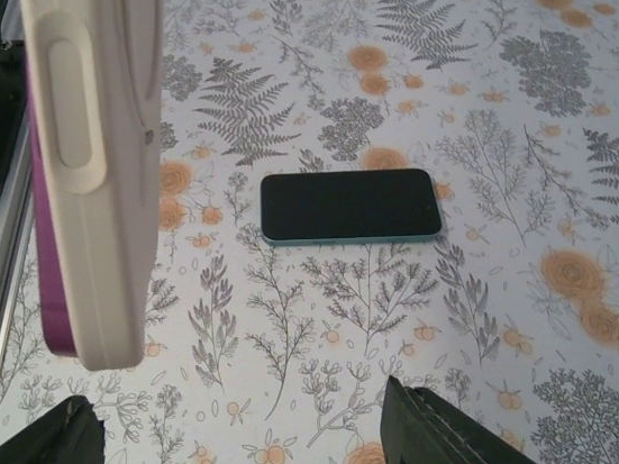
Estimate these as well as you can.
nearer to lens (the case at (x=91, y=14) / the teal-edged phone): case
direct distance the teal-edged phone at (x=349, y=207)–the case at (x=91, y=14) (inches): 13.9
